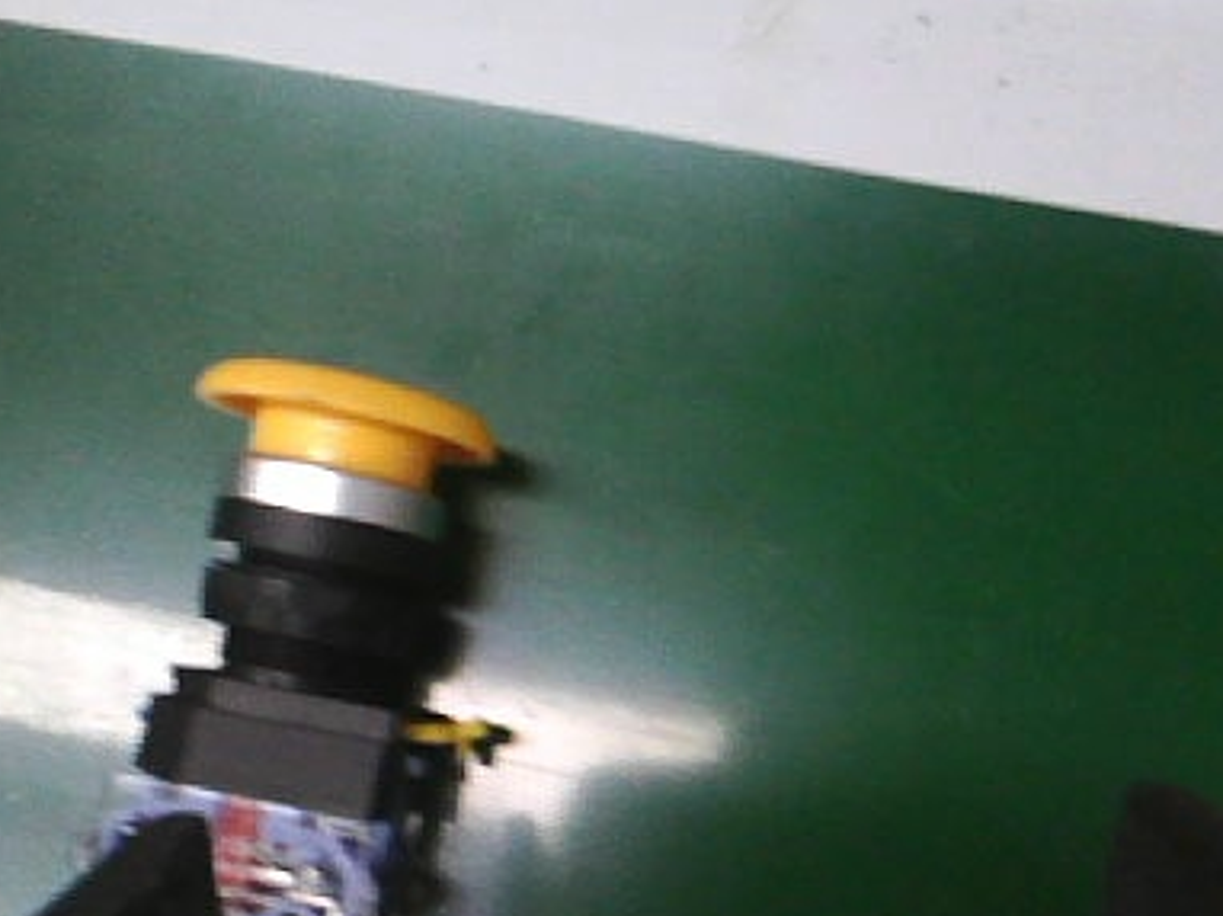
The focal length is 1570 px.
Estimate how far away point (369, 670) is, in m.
0.197
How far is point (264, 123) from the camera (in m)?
0.235
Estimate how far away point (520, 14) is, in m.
0.312
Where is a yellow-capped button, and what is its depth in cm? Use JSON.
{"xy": [340, 417], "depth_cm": 19.3}
